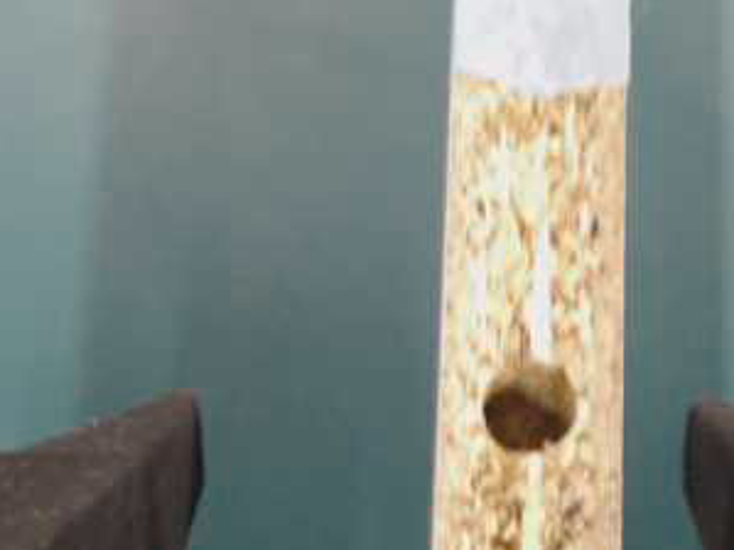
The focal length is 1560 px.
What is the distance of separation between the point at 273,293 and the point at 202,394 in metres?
0.015

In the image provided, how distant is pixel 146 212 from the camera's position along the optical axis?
0.192 meters

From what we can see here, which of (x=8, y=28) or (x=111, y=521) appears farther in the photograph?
(x=8, y=28)

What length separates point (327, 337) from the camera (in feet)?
0.613

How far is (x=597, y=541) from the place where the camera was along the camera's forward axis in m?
0.128

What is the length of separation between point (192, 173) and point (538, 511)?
80 mm

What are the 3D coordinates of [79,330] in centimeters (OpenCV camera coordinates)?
(-3.4, 0.7, 18.7)

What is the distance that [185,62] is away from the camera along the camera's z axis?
197 mm

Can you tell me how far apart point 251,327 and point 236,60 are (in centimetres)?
3.5

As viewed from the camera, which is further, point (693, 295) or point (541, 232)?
point (693, 295)

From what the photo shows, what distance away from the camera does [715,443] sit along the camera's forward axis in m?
0.147

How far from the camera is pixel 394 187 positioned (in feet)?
0.631

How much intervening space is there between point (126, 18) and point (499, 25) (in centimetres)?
7.1

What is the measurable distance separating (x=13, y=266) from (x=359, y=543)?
54 millimetres

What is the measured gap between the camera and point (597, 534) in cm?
12.8

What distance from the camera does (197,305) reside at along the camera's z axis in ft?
0.617

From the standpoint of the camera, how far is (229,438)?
183 mm

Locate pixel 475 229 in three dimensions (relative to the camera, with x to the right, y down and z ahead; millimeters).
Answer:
(9, -4, 137)

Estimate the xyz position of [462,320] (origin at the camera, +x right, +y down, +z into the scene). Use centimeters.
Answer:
(0.8, 0.4, 13.4)

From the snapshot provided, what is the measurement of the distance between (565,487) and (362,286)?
63 millimetres

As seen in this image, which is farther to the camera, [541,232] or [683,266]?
[683,266]
